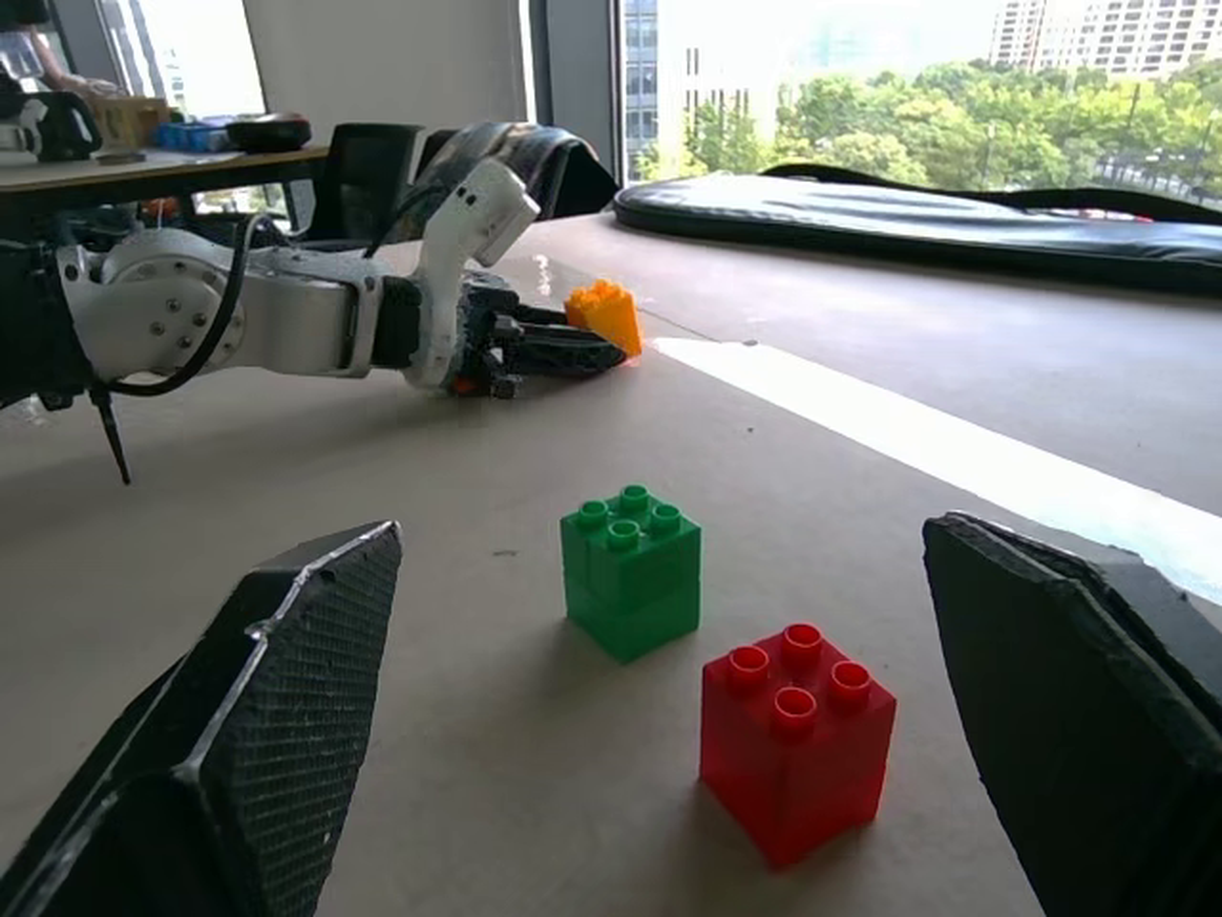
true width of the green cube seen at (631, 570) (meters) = 0.043
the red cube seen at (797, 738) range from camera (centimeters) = 15.8
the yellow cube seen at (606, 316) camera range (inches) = 16.9
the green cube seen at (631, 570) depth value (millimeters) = 220
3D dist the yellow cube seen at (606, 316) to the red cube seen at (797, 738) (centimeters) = 30.9
